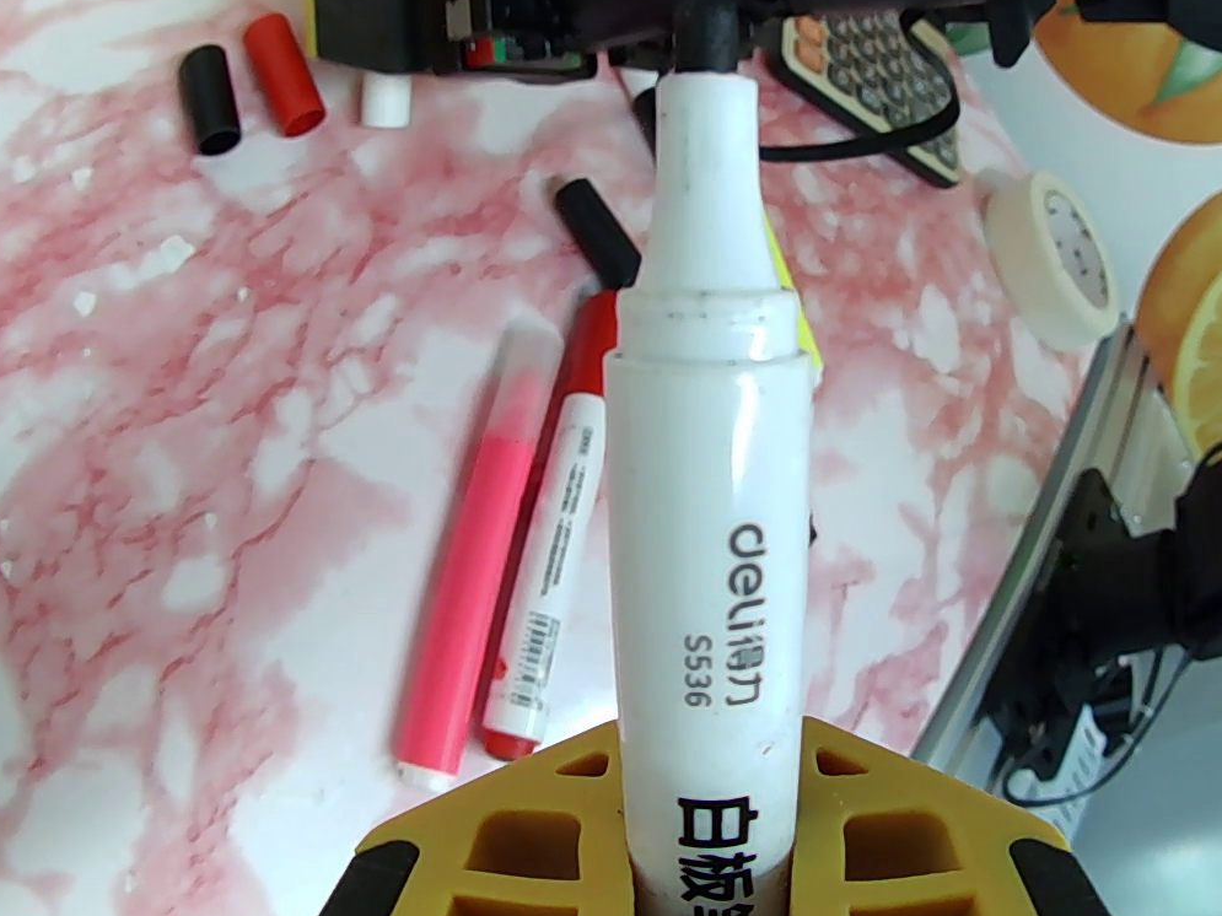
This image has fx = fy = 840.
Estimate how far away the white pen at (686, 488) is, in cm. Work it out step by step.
Real span ~ 1.4 cm
Edges: (609, 488), (808, 488)
Apparent span = 808 - 609 = 199 px
Distance = focal length * real span / apparent span = 840 * 1.4 / 199 = 5.9 cm
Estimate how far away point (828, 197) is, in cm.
38.4
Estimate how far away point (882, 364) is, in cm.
36.5
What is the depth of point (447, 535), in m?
0.21
